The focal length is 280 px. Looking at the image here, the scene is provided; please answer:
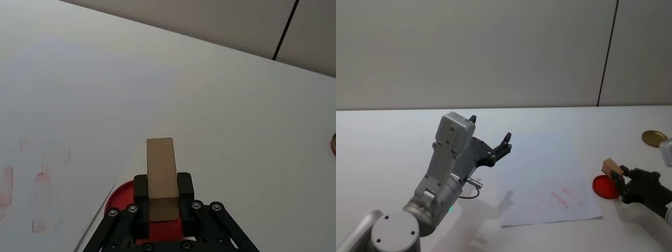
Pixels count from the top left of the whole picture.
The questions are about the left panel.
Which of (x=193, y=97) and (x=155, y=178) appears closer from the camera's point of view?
(x=155, y=178)

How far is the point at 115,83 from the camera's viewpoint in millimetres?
343

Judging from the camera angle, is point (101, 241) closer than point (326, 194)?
Yes

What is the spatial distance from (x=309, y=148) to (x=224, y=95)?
112 millimetres

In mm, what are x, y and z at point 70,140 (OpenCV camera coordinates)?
(-93, 14, 268)

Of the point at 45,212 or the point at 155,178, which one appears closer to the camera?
the point at 155,178

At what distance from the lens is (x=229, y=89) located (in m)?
0.366

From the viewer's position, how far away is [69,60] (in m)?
0.366

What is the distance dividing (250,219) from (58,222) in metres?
0.149

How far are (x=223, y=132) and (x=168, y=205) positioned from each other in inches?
6.31

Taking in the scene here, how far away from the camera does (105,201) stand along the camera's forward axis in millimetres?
226

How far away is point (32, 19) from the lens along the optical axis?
43.6 centimetres

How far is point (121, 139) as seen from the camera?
0.279 m

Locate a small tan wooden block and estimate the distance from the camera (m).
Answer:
(160, 167), 0.171 m

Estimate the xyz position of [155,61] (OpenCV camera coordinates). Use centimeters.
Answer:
(-1.8, -9.1, 39.2)

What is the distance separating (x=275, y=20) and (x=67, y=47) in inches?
12.48

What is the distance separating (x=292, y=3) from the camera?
16.38 inches

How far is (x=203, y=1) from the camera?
0.448 m
